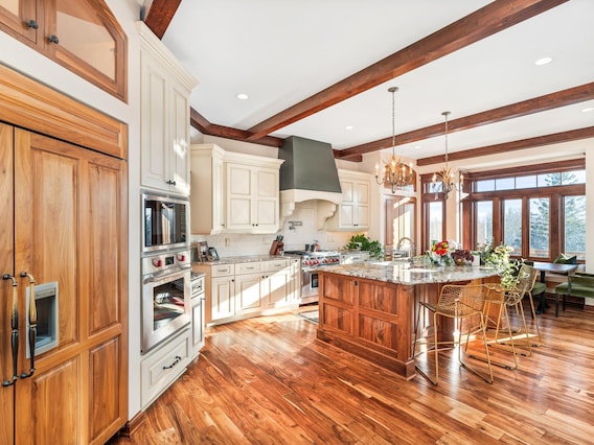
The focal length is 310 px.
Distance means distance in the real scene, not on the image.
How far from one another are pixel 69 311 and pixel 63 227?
46 cm

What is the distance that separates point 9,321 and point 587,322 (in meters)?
6.43

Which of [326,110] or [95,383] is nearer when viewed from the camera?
[95,383]

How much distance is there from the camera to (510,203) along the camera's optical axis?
21.1 ft

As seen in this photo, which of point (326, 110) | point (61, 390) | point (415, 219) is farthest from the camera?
point (415, 219)

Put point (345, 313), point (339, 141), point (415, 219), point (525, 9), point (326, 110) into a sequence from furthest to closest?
point (415, 219) → point (339, 141) → point (326, 110) → point (345, 313) → point (525, 9)

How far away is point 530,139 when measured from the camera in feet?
18.4

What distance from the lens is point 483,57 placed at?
295cm

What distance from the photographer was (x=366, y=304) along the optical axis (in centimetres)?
332

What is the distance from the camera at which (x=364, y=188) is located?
661cm

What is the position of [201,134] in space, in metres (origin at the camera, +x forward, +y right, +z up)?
(4.74, -1.48, 1.37)

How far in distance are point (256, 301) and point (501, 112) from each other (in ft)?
14.3

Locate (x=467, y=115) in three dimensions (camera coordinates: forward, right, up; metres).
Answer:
(4.55, 2.50, 1.57)

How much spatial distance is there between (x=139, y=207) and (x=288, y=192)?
3.29 meters

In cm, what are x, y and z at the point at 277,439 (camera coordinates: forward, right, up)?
(206, -13, -145)

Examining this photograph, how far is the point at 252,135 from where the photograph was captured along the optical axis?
5.03 meters

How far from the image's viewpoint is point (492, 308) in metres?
4.17

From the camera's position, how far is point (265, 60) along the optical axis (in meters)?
2.98

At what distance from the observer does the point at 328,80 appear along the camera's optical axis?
342 cm

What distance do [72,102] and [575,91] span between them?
4956mm

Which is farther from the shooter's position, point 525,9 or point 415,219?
point 415,219

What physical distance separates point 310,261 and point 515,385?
3.18 meters
